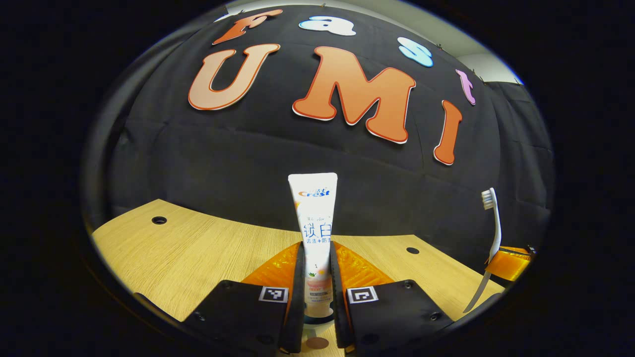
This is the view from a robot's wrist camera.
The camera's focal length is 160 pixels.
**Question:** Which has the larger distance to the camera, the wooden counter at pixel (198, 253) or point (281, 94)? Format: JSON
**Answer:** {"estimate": "point (281, 94)"}

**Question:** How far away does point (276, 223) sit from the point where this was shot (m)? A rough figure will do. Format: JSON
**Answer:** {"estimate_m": 0.50}

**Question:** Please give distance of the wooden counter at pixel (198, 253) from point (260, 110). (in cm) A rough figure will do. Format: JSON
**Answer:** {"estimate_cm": 47}

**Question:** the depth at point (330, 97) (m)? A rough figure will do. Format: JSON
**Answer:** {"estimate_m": 0.41}

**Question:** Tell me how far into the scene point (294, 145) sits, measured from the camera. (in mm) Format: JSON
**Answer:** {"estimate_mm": 445}

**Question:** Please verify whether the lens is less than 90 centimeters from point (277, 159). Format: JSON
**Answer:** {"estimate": true}

